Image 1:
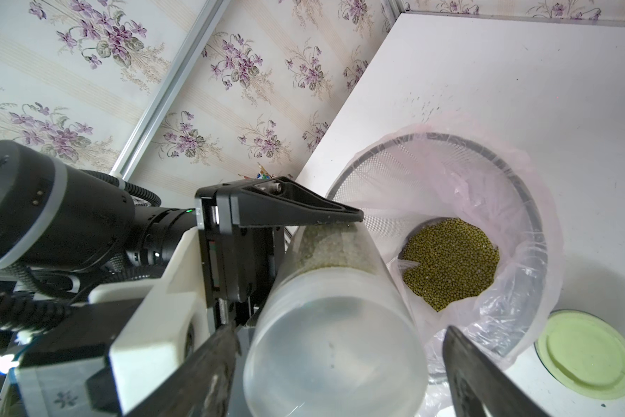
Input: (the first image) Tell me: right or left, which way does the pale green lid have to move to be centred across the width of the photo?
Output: left
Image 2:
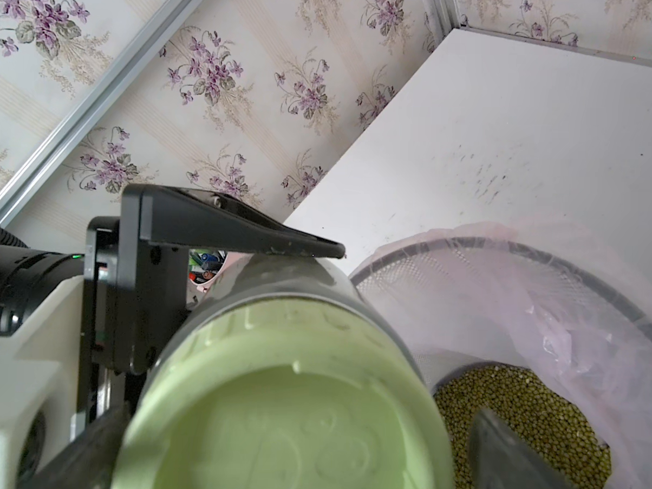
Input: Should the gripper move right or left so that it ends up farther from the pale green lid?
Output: right
